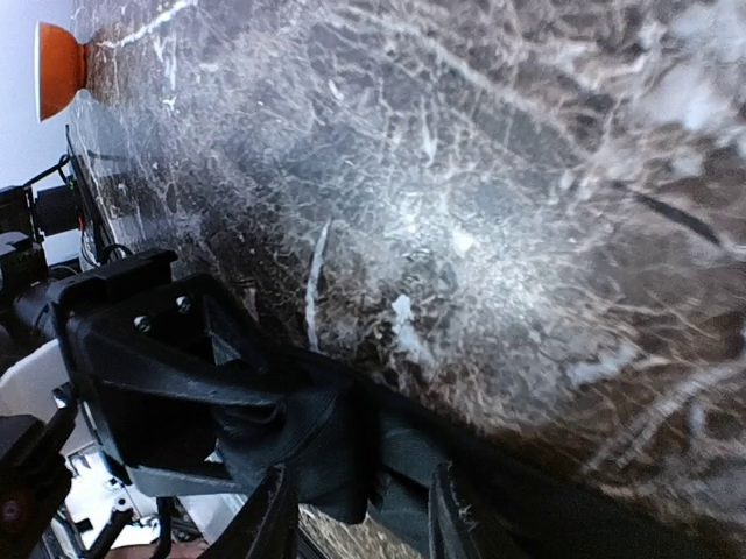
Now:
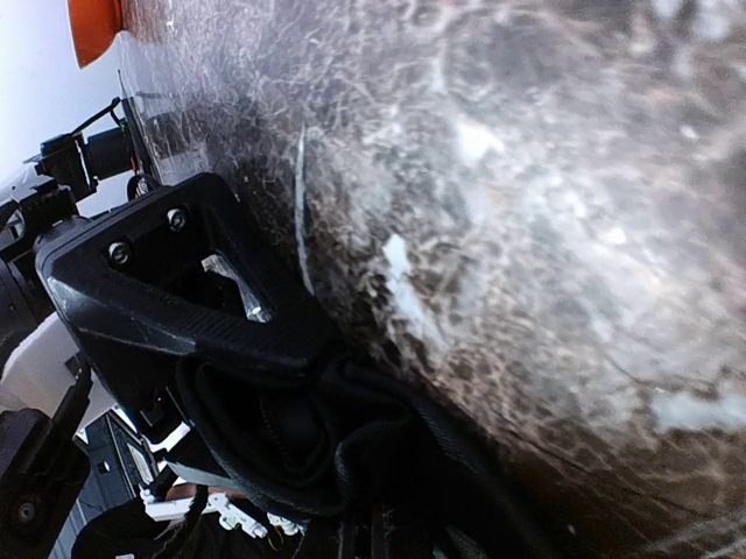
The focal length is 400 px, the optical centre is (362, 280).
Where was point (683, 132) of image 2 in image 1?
[569, 240]
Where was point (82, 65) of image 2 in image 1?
[41, 119]
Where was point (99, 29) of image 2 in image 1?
[63, 87]
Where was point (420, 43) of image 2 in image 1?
[434, 183]
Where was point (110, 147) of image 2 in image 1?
[59, 204]
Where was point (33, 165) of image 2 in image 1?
out of view
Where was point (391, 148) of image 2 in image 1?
[405, 241]
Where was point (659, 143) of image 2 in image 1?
[558, 245]
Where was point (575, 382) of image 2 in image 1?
[522, 370]
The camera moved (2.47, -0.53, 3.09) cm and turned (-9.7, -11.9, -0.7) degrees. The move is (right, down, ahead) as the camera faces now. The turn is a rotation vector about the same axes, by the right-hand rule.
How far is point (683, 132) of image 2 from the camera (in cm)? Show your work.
Same point in image 1: (569, 240)
Lens distortion: too large to triangulate
Depth ≈ 2.2 cm
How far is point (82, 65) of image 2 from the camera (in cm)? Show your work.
Same point in image 1: (41, 119)
Lens distortion: too large to triangulate
Depth ≈ 31.0 cm
